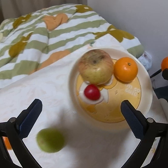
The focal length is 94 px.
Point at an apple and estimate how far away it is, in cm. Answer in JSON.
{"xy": [95, 66], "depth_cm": 16.1}
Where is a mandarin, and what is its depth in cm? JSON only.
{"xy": [126, 69], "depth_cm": 17.9}
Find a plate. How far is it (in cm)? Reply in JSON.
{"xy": [145, 77], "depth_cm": 19.3}
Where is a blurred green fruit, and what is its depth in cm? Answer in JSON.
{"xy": [50, 140], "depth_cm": 11.6}
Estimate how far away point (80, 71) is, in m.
0.176
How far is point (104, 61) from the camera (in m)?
0.162
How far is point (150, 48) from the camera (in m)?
0.558
